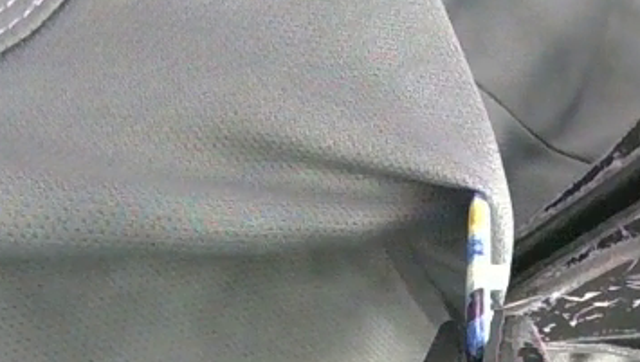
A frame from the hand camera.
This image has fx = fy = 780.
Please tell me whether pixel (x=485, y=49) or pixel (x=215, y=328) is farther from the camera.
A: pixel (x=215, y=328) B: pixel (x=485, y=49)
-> B: pixel (x=485, y=49)
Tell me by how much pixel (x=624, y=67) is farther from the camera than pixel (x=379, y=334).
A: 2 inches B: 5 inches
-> A: 2 inches
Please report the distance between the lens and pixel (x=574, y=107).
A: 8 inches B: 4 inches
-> A: 8 inches
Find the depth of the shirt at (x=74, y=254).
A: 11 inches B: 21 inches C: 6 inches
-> C: 6 inches
